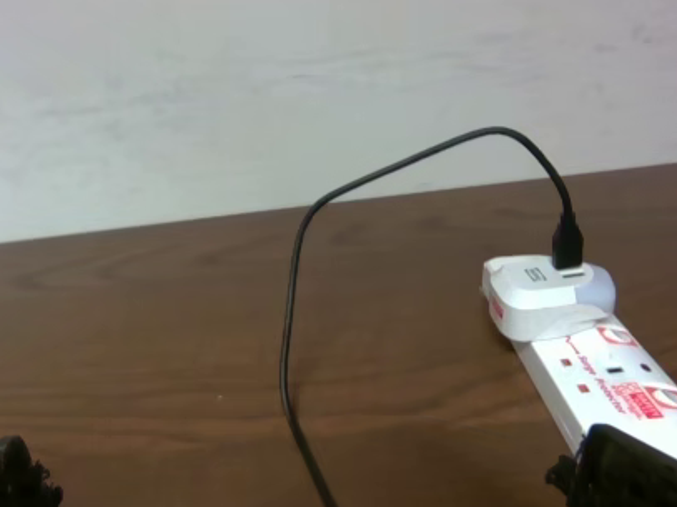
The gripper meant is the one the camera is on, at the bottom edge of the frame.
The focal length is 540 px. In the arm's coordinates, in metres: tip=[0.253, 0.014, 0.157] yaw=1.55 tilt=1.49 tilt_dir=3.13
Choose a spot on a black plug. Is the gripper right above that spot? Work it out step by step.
Black plug: pixel (568, 245)
Spot straight below the gripper: below the image
Offset right in the image ≈ 0.157 m
Offset up in the image ≈ 0.239 m
Image right, in the arm's axes = (cos(yaw), sin(yaw)) = (cos(1.55), sin(1.55)) = (0.021, 1.000)
Image up, in the arm's axes = (-sin(yaw), cos(yaw)) = (-1.000, 0.021)
Move = offset right × image right + offset up × image up = 0.157 × (0.021, 1.000) + 0.239 × (-1.000, 0.021) = (-0.236, 0.162) m
New position = tip + move = (0.253, 0.014) + (-0.236, 0.162) = (0.017, 0.176) m
Distance to move = √((-0.236)² + 0.162²) = 0.286 m
Lined up (within 0.02 m)? 0.286 ≥ 0.02, so no
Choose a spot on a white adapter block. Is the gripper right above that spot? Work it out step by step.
White adapter block: pixel (601, 381)
Spot straight below the gripper: below the image
Offset right in the image ≈ 0.150 m
Offset up in the image ≈ 0.169 m
Image right, in the arm's axes = (cos(yaw), sin(yaw)) = (cos(1.55), sin(1.55)) = (0.021, 1.000)
Image up, in the arm's axes = (-sin(yaw), cos(yaw)) = (-1.000, 0.021)
Move = offset right × image right + offset up × image up = 0.150 × (0.021, 1.000) + 0.169 × (-1.000, 0.021) = (-0.166, 0.154) m
New position = tip + move = (0.253, 0.014) + (-0.166, 0.154) = (0.087, 0.168) m
Distance to move = √((-0.166)² + 0.154²) = 0.226 m
Lined up (within 0.02 m)? 0.226 ≥ 0.02, so no
